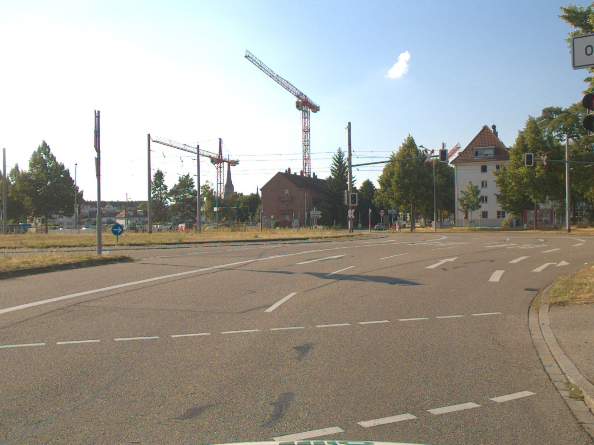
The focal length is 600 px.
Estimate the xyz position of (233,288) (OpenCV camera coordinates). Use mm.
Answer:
(-1430, 1412, 13453)

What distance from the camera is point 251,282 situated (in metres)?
14.6

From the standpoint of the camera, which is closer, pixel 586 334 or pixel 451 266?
pixel 586 334

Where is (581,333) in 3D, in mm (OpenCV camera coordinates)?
(3827, 1427, 8076)

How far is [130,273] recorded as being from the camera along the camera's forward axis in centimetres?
1692

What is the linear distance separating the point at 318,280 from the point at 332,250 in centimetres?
1190

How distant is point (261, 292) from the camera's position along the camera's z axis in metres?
12.8

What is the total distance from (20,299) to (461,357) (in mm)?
8560

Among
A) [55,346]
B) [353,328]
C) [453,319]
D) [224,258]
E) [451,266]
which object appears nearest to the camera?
[55,346]

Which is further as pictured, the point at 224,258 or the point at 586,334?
the point at 224,258

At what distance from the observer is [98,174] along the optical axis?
21.3 metres

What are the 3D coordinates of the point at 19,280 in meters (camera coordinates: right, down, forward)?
(-6.94, 1.37, 14.96)

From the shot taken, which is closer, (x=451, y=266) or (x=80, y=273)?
(x=80, y=273)

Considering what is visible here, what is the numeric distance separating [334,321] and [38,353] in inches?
165

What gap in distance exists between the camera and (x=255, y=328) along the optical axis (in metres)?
8.49

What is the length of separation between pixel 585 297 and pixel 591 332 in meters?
3.11

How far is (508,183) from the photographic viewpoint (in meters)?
64.8

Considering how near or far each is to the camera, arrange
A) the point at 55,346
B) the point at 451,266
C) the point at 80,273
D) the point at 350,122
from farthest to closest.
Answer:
the point at 350,122 > the point at 451,266 > the point at 80,273 > the point at 55,346

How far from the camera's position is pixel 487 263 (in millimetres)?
19452

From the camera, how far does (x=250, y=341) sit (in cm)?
753

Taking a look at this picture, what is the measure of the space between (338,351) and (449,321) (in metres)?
2.94

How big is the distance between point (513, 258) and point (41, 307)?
1635cm

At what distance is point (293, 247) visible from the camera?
28.9 meters
